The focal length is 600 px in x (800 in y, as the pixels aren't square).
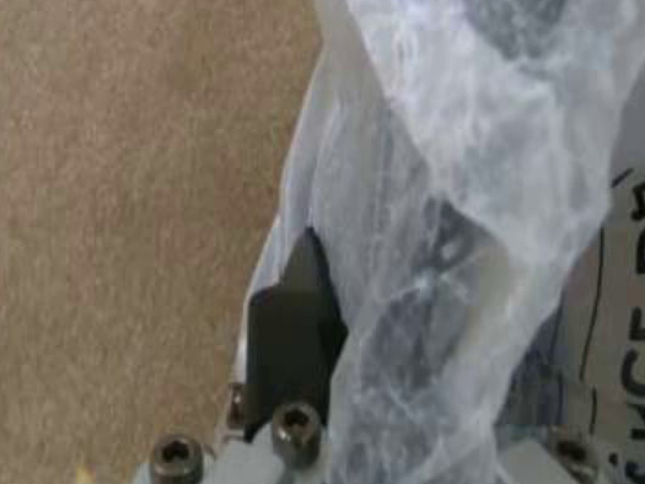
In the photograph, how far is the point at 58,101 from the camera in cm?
39.5

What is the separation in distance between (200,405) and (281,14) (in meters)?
0.20

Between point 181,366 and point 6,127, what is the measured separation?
0.568 ft

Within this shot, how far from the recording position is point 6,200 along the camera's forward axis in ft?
1.25

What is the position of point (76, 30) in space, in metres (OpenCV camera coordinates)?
(-0.169, -0.110, 0.405)

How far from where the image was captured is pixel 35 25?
405mm

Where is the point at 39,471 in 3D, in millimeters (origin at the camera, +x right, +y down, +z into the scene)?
(-174, 106, 351)

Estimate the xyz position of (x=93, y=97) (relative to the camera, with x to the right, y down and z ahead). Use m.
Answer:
(-0.154, -0.073, 0.396)

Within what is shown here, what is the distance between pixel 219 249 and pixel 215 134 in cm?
5.9

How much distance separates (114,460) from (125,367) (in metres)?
0.04

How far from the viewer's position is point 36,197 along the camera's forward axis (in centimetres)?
38.2

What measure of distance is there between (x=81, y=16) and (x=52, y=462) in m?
0.23

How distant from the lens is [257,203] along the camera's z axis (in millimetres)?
386

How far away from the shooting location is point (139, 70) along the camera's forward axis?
40.0cm

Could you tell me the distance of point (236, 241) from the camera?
14.99 inches

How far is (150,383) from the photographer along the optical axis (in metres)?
0.36

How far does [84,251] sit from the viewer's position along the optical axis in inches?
14.82

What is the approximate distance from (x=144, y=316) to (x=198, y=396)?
2.03 inches
